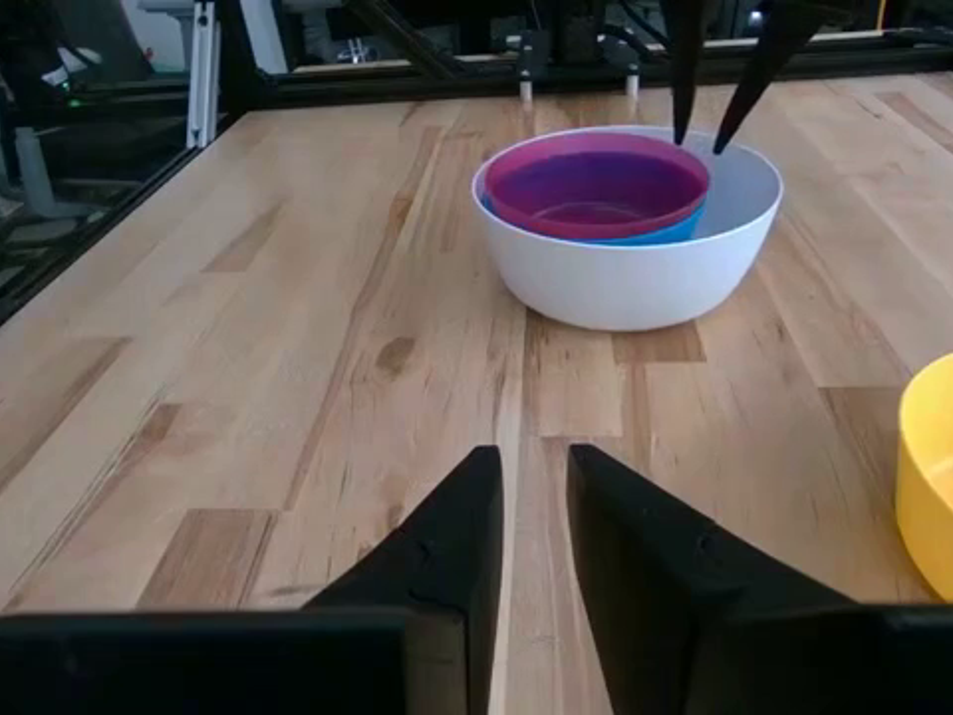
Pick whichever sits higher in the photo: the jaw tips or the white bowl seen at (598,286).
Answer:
In the photo, the white bowl seen at (598,286) appears higher than the jaw tips.
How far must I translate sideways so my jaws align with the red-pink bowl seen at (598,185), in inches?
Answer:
Roughly 2.6 inches right.
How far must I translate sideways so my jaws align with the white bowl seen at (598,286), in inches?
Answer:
Roughly 1.9 inches right.
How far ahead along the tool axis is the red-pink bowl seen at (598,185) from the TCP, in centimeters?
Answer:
31.6 centimeters more.
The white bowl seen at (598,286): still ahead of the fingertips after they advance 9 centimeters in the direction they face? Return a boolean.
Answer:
True
